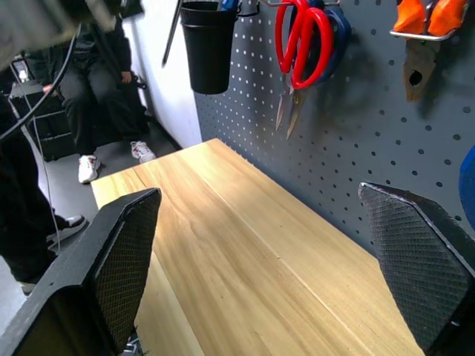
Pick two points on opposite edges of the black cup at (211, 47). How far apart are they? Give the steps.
Actual size ≈ 6.8 cm
Edges: (185, 45), (231, 50)
Size in pixels = √((231 − 185)² + (50 − 45)²) = 46 px
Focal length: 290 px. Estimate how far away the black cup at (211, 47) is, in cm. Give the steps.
Distance = focal length × actual size ÷ size in pixels = 290 × 6.8 ÷ 46 = 42.9 cm
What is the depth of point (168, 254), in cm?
40.7
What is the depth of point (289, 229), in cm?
42.6
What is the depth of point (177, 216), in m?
0.473
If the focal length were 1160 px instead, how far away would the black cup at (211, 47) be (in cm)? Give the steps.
Distance = focal length × actual size ÷ size in pixels = 1160 × 6.8 ÷ 46 = 171.5 cm
